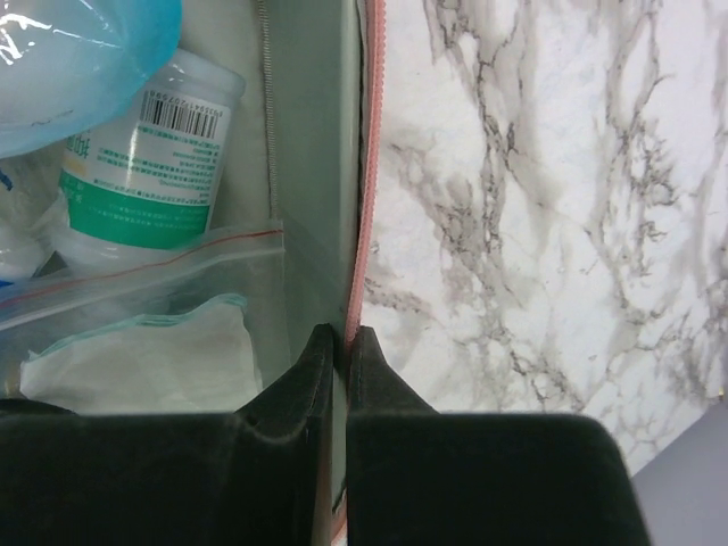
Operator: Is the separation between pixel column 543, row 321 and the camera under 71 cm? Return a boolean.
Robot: True
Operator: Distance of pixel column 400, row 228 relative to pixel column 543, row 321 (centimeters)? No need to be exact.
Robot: 14 cm.
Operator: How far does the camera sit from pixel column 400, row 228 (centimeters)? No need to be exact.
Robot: 23 cm.
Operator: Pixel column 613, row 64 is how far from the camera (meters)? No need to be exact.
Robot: 0.24 m.
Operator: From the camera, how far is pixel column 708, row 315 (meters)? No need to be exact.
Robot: 0.41 m.
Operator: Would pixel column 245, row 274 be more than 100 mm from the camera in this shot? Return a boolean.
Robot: True
